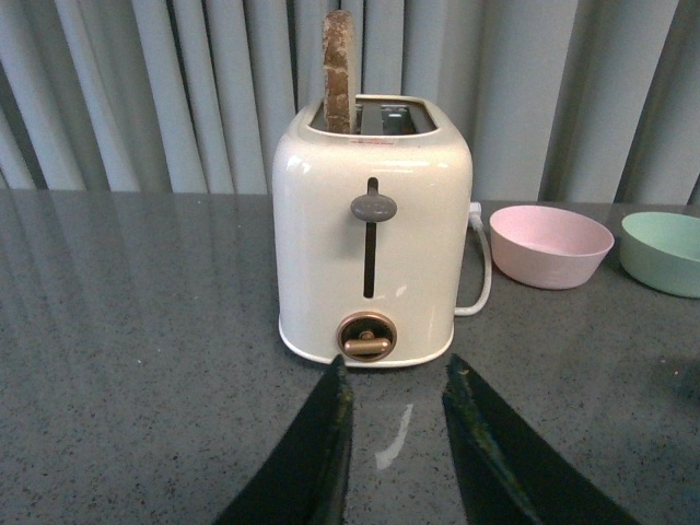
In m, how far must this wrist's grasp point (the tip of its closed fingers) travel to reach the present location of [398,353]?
0.198

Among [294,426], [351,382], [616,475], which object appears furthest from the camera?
[351,382]

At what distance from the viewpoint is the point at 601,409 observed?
11.48 inches

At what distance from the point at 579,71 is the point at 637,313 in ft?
1.146

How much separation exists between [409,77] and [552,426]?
1.445 ft

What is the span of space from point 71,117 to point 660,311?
75.1 centimetres

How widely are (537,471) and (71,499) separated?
0.260 metres

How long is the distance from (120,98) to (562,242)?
0.593 m

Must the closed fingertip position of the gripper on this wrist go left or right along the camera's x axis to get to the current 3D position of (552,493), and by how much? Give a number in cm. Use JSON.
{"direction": "right", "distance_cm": 2.0}

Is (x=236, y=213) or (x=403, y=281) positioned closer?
(x=403, y=281)

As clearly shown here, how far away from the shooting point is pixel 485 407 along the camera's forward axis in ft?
0.254

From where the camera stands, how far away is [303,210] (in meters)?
0.253

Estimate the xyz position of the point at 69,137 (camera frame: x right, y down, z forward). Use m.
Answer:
(-0.403, -0.189, 0.622)

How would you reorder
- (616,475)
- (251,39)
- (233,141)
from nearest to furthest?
(616,475)
(251,39)
(233,141)

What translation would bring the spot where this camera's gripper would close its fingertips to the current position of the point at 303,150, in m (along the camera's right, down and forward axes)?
(-0.035, -0.089, 0.147)

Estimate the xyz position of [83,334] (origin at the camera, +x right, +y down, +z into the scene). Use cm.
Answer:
(-21.7, 5.3, 35.4)

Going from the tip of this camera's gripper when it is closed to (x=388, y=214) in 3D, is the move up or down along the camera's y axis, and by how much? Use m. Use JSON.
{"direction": "up", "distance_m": 0.049}

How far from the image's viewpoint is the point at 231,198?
62.5 centimetres

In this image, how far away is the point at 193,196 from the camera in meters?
0.633

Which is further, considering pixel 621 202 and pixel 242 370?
pixel 621 202

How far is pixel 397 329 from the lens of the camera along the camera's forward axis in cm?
28.6

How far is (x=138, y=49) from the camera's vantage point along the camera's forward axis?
55.4 centimetres

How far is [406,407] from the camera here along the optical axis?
0.291m

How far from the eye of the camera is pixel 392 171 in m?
0.239

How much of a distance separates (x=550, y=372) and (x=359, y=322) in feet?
0.510

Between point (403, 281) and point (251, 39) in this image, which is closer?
point (403, 281)

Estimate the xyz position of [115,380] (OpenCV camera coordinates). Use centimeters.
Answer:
(-16.7, 7.9, 30.9)
